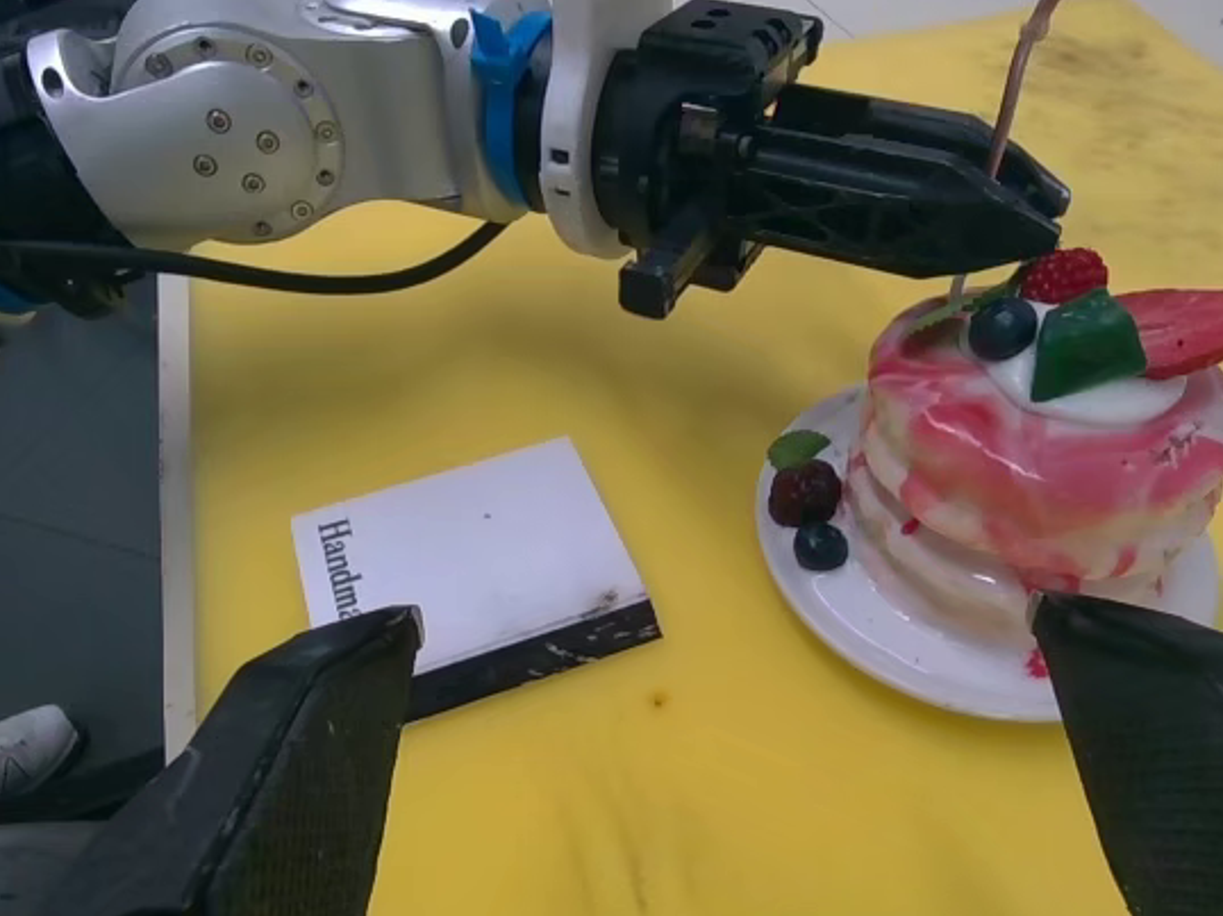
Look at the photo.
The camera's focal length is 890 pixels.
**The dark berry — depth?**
Approx. 0.193 m

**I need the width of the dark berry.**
Approx. 0.015 m

